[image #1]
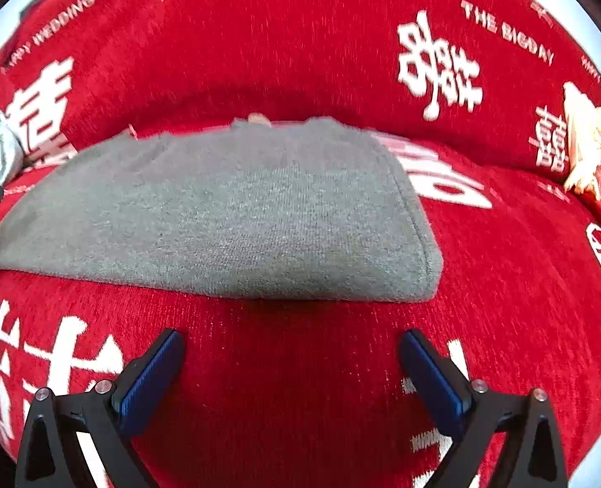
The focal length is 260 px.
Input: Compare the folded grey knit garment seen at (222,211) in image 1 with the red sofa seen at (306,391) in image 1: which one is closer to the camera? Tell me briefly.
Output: The closer one is the red sofa.
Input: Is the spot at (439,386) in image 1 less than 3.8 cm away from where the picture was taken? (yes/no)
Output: No.
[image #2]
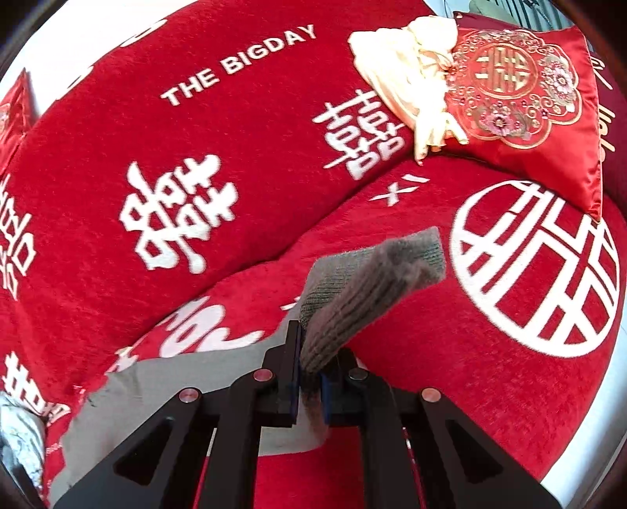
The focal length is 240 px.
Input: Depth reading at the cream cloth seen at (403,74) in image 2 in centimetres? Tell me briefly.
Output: The cream cloth seen at (403,74) in image 2 sits about 32 cm away.
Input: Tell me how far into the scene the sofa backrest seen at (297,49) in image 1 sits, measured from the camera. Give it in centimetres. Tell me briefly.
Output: Around 30 cm.
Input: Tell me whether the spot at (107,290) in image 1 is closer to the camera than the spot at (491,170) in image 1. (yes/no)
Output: Yes.
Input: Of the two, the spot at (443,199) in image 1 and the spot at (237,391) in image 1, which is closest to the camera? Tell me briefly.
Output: That would be the spot at (237,391) in image 1.
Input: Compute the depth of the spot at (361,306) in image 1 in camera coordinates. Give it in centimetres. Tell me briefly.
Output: It's 12 cm away.
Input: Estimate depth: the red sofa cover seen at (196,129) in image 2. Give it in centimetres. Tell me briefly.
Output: Estimated at 31 cm.
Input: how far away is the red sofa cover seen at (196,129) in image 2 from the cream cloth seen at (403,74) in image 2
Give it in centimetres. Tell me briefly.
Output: 39 cm
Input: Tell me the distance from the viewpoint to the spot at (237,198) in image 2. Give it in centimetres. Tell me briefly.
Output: Depth: 35 cm.
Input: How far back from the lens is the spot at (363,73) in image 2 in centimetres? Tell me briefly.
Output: The camera is 33 cm from the spot at (363,73) in image 2.
